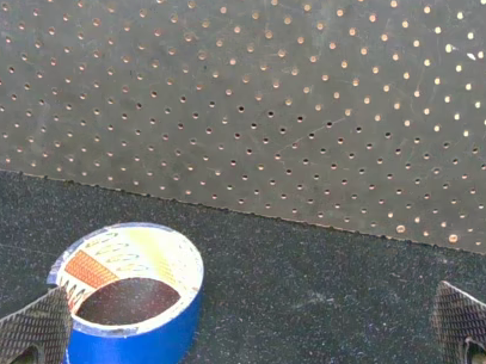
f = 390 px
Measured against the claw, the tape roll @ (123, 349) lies left.
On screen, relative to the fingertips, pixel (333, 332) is lower.
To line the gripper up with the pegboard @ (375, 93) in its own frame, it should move 9.5 cm to the right and 2.2 cm down.
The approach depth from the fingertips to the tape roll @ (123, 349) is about 5.8 cm.
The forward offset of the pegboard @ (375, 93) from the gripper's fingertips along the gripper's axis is 23.7 cm.
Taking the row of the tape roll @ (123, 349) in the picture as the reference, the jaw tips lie above it.
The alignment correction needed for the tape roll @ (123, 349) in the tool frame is 6.7 cm to the left and 10.2 cm down.
